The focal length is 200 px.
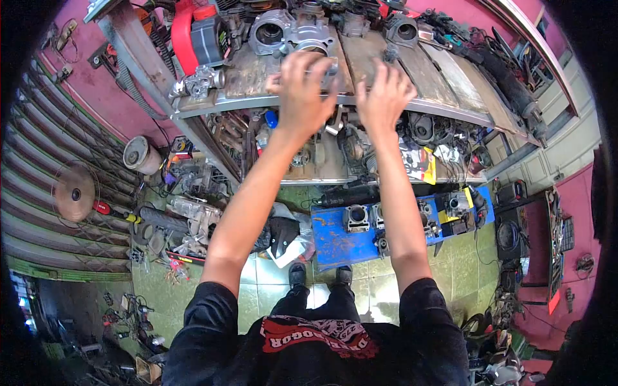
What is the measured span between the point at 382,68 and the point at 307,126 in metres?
0.173

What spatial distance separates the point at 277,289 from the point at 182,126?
116.6cm

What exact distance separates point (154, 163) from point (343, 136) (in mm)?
1572

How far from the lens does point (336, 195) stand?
4.386 ft

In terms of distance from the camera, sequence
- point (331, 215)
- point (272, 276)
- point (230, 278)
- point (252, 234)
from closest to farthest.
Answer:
point (230, 278)
point (252, 234)
point (331, 215)
point (272, 276)

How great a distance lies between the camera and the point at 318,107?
0.934 ft

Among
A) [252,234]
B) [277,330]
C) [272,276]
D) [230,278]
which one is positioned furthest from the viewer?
[272,276]

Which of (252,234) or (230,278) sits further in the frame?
(252,234)

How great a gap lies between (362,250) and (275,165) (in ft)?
2.350

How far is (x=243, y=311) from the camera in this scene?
123.3cm

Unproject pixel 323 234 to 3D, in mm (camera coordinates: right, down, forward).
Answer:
(91, 186, 903)

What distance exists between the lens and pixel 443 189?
1279 mm

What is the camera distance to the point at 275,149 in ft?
1.038

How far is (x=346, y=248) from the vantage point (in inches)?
34.70

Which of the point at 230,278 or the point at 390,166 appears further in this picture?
the point at 390,166

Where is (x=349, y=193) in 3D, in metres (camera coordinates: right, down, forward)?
(0.305, 0.000, 1.311)

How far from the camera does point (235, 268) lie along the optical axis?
0.299 metres

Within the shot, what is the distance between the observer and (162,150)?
4.757 feet

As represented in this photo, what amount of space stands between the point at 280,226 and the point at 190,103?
949 millimetres

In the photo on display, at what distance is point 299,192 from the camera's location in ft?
4.763

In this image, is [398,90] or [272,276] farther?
[272,276]

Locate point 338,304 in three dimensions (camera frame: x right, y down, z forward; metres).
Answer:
(0.144, 0.457, 0.721)

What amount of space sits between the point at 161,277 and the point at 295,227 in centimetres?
128.0
